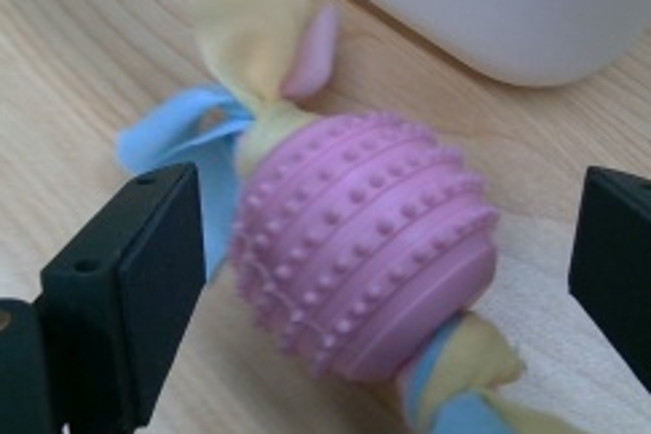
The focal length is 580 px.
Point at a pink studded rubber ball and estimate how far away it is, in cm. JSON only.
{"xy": [363, 250], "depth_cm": 10.5}
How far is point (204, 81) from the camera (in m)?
0.179
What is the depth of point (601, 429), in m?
0.142
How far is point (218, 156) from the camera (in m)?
0.143
